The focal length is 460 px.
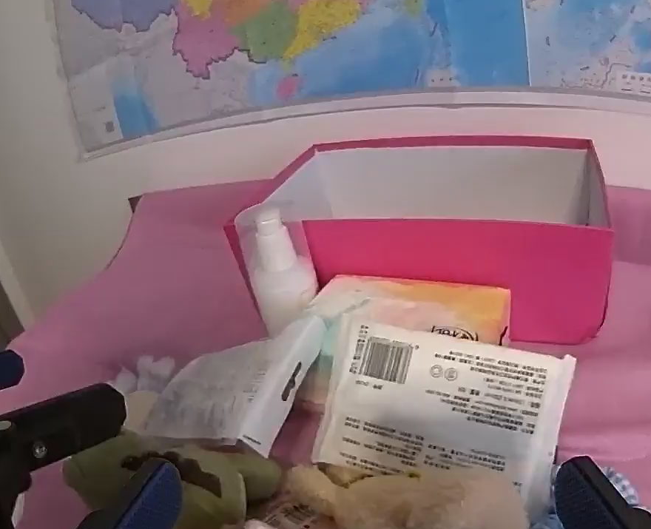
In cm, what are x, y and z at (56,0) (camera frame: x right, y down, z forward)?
(-50.3, -50.6, 63.3)

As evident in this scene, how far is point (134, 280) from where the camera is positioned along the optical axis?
54.1 cm

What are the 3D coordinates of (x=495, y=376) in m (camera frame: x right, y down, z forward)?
(0.079, 0.051, 0.198)

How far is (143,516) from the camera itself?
8.2cm

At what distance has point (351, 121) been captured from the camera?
0.51m

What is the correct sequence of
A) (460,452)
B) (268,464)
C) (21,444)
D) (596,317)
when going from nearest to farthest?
(21,444), (460,452), (268,464), (596,317)

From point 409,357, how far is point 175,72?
1.818 ft

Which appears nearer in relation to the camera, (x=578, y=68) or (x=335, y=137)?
(x=578, y=68)

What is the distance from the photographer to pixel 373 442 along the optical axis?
0.688ft

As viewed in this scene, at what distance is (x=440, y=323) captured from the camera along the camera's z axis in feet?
0.81

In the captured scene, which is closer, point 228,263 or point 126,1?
point 228,263

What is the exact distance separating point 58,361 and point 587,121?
0.58 m

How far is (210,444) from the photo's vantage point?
21.6 centimetres

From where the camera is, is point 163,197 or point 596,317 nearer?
point 596,317

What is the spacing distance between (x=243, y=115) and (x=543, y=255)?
1.440 feet

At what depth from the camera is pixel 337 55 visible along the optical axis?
47.3 centimetres

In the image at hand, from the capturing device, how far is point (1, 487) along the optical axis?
72 mm

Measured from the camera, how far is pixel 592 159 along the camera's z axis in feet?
1.09

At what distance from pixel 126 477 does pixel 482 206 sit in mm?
389

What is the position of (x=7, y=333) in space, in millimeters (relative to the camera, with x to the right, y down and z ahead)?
(-1076, 183, 1252)

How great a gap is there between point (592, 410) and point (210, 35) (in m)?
0.58

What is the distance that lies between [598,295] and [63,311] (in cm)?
56.6

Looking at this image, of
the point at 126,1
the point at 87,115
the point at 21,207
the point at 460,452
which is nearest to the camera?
the point at 460,452
